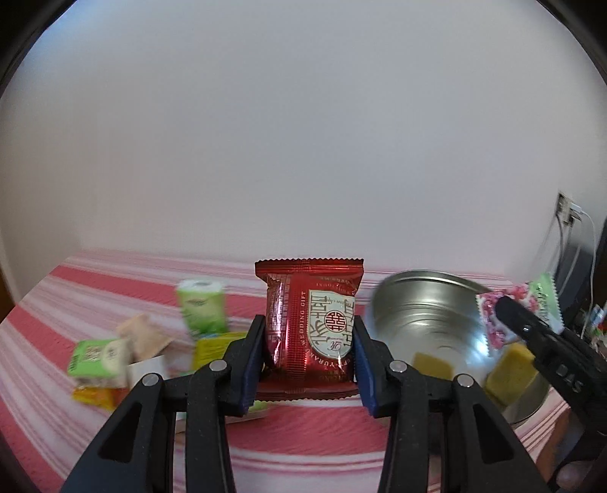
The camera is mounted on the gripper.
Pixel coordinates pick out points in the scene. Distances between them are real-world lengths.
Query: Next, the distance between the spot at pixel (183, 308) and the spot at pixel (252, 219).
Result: 0.225 m
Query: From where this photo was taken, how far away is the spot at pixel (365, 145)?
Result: 0.357 m
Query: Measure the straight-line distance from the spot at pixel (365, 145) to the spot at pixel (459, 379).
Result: 0.378 m
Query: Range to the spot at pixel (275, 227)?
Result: 0.420 m
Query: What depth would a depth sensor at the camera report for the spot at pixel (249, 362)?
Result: 0.080 m
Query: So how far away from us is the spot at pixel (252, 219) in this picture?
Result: 0.410 m
